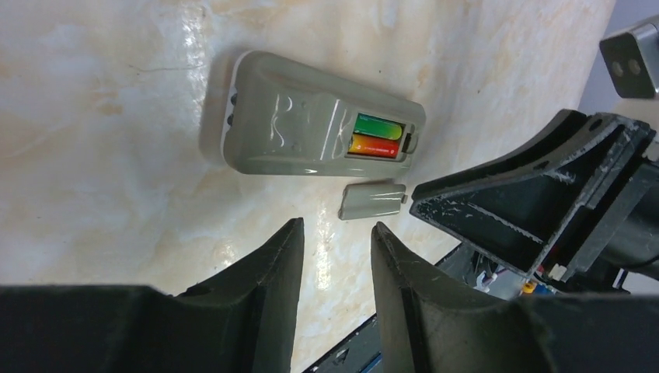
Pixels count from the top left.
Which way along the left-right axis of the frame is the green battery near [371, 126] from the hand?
right
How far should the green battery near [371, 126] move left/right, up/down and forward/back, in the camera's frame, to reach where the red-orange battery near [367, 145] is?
0.1 in to the left, 0.4 in down, 0.1 in forward
